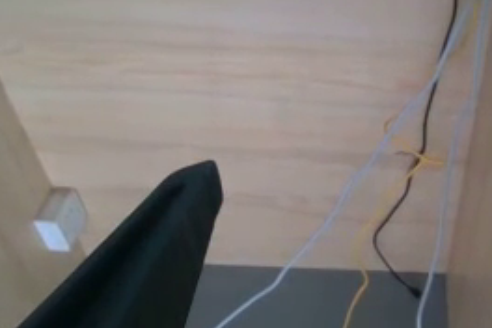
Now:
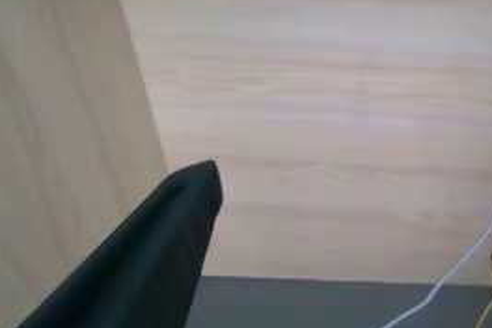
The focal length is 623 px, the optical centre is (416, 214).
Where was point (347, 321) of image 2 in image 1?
[229, 304]
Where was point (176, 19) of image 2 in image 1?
out of view
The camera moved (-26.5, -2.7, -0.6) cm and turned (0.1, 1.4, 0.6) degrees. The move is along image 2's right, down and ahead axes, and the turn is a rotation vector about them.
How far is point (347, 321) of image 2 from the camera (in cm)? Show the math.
Match in image 1: (229, 304)
Lens distortion: small
Corrected for the turn = (229, 304) rotated by (-0.1, -1.4, -0.6) degrees = (213, 308)
Parallax in x = 213 - 347 = -134 px
Pixels from centre = 213 - 416 = -203 px
Depth = (focal length * move right - pixels from centre * move ahead) / parallax = (623 * (-26.5) - (-203) * (-0.6)) / (-134) = (-16509.5 - 121.8) / (-134) = -16631.3 / (-134) = 124.1 cm
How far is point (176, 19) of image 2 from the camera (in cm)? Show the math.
Match in image 1: out of view, so can't triangulate
Estimated depth ≈ 87.5 cm
